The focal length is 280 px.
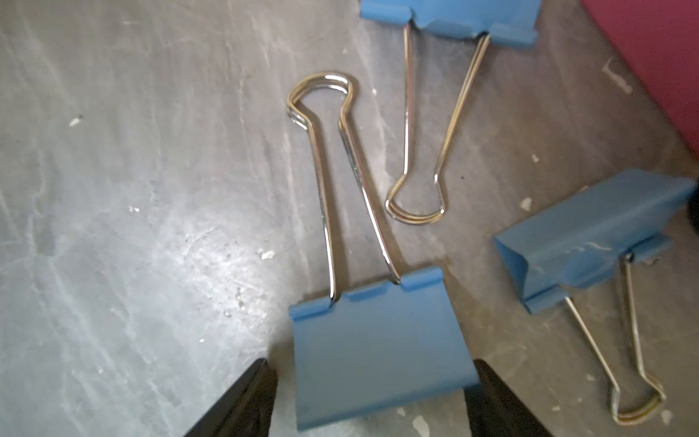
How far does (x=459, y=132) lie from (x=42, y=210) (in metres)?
0.145

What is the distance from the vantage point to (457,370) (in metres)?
0.077

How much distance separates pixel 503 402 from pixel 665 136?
0.333ft

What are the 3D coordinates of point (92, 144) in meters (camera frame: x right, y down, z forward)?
(-0.087, -0.023, 0.100)

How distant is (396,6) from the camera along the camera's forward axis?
78 millimetres

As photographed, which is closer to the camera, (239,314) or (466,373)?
(466,373)

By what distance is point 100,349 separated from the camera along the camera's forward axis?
0.105 meters

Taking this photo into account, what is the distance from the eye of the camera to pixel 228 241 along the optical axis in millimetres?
100

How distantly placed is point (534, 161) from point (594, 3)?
0.046m

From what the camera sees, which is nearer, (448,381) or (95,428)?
(448,381)

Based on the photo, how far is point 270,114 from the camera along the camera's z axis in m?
0.096

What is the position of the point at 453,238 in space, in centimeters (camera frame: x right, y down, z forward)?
(3.7, 0.7, 9.7)

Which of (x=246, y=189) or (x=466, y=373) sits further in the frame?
(x=246, y=189)

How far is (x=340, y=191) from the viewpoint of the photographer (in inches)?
3.82

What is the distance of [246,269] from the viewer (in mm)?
101

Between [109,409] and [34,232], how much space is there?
64 mm

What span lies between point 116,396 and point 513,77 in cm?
17.5

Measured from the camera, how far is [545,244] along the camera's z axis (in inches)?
3.31

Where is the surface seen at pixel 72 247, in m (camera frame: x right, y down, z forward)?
(-0.096, 0.009, 0.103)

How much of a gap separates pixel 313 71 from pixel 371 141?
0.096ft

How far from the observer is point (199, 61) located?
0.096 m
